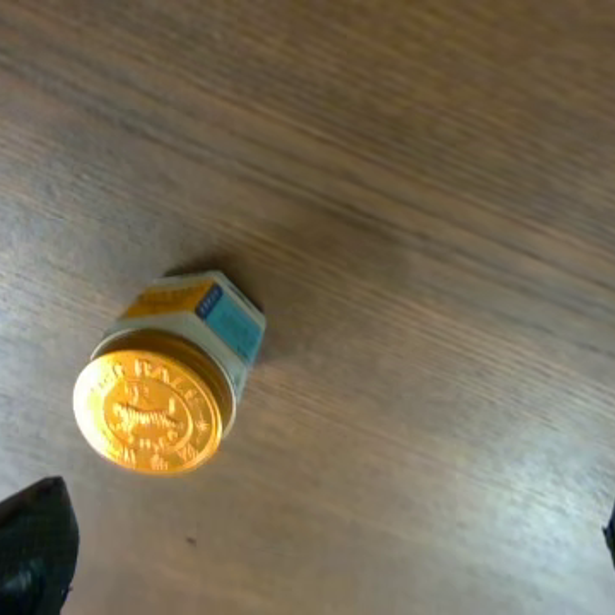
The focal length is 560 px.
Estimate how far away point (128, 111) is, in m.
0.158
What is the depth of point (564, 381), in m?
0.184
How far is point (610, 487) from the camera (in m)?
0.201
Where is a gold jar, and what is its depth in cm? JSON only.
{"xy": [163, 378], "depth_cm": 13.5}
